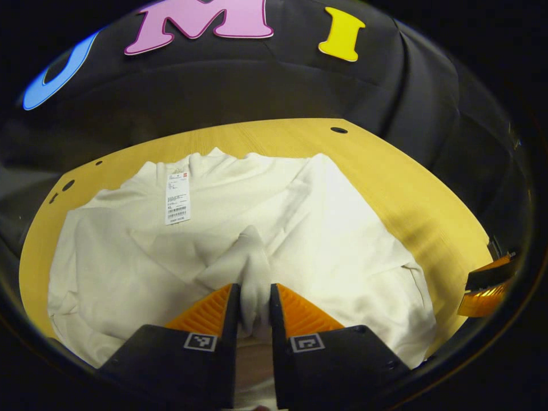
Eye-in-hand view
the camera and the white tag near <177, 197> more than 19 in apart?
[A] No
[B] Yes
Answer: A
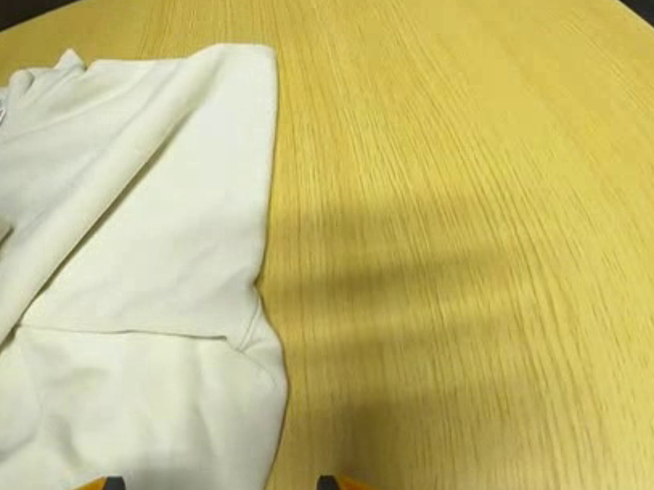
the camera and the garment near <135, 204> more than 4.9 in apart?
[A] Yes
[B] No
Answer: A
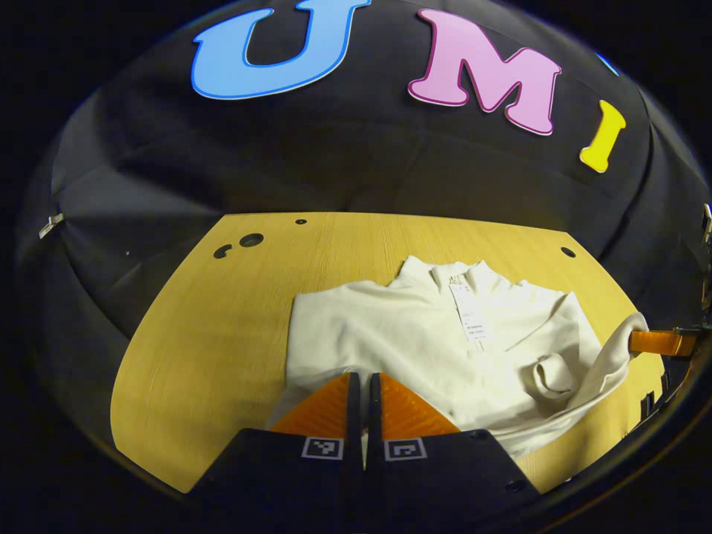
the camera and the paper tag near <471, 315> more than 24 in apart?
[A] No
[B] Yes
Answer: A
